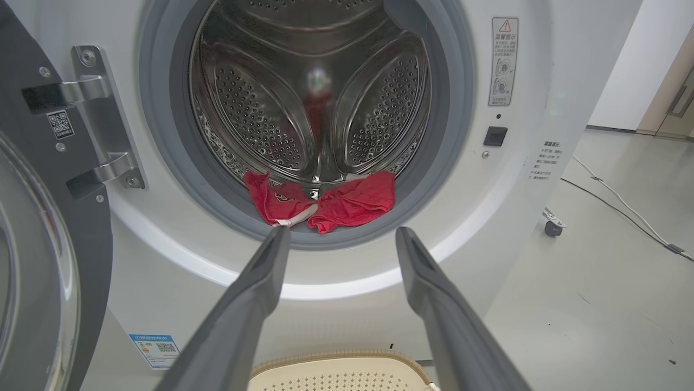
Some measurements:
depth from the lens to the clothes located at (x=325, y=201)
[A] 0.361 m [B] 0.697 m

A

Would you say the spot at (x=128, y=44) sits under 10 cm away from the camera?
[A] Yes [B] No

B

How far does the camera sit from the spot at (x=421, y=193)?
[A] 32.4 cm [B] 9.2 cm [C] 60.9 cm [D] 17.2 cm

A

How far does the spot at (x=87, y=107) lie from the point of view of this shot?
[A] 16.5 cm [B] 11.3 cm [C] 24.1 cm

C

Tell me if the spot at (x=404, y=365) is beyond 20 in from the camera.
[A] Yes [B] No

B

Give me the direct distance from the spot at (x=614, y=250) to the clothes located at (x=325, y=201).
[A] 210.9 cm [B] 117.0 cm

B

